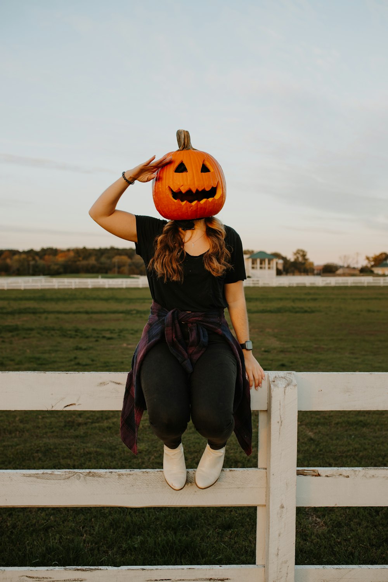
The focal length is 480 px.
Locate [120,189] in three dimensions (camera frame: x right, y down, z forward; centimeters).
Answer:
(-46, -63, 296)

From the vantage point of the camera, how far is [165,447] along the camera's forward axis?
254 centimetres

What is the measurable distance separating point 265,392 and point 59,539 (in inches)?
91.7

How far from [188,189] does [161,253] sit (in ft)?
1.73

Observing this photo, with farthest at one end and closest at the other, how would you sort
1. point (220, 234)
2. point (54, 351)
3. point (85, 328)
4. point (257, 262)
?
point (257, 262) > point (85, 328) > point (54, 351) > point (220, 234)

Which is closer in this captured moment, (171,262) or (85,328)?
(171,262)

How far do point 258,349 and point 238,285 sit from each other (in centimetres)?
949

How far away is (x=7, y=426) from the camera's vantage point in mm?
6586

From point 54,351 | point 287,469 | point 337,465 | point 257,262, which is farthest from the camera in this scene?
point 257,262

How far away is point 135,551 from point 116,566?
187 mm

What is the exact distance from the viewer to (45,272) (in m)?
73.4

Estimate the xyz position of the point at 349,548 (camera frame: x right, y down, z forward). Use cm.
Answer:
(120, 198, 368)

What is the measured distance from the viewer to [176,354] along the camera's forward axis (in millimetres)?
2572

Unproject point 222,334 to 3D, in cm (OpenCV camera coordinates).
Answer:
(17, 25, 273)

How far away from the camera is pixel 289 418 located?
2439 millimetres

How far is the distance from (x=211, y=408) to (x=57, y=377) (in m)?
0.85

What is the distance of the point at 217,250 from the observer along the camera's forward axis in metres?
2.90

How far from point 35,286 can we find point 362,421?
136ft

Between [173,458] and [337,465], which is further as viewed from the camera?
[337,465]

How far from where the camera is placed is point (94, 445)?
5828mm

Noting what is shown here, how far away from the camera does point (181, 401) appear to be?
7.92ft

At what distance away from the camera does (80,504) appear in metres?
2.53

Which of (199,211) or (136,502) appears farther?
(199,211)
